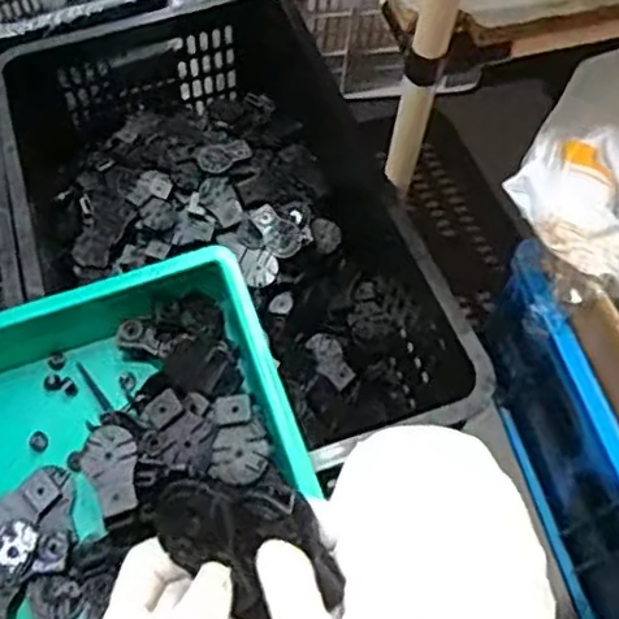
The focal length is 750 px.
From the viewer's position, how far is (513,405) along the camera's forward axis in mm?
923

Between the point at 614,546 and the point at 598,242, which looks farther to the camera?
the point at 614,546

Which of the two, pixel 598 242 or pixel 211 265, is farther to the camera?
pixel 598 242

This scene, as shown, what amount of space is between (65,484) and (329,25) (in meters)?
0.687

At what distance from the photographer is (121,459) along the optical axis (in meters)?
0.586

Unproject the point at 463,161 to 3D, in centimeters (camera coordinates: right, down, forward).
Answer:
(22.0, -21.9, 109.0)

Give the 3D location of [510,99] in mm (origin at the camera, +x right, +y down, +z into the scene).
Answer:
(286, -306, 1069)

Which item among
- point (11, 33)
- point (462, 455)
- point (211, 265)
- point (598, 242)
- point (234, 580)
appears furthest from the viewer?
point (11, 33)

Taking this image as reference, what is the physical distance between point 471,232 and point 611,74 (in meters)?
0.374

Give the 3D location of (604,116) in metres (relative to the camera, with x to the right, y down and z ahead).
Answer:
(0.278, -0.188, 0.722)

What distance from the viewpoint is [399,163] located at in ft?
2.321

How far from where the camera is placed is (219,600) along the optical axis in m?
0.384

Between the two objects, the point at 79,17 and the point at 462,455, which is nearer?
the point at 462,455

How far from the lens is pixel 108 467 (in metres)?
0.579

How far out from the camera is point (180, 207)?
2.783 ft

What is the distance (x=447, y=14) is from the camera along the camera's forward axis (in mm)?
538

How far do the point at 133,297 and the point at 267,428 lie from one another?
5.92 inches

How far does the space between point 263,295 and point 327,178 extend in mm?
155

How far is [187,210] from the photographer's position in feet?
2.740

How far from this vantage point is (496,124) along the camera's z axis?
1.076 m

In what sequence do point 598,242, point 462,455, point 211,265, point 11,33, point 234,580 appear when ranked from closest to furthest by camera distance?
point 234,580 < point 462,455 < point 211,265 < point 598,242 < point 11,33

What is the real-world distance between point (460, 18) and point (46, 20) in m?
0.498

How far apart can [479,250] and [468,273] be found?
0.036 m
